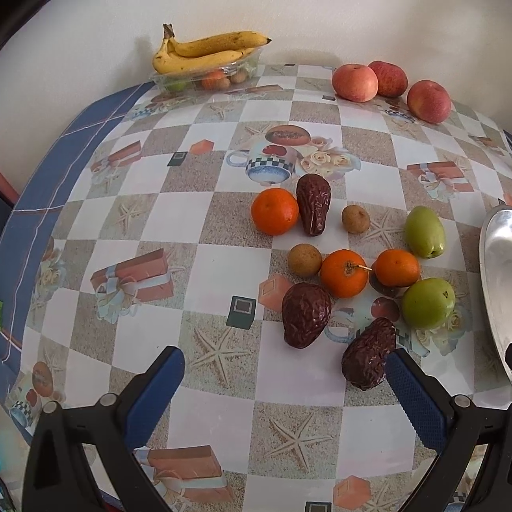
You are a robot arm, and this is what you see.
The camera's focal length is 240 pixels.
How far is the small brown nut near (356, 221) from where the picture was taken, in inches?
8 in
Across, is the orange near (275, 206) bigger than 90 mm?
no
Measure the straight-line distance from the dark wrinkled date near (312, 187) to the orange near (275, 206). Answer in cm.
4 cm
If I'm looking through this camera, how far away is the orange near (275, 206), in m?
0.18 m
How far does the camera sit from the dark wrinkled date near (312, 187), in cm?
19 cm
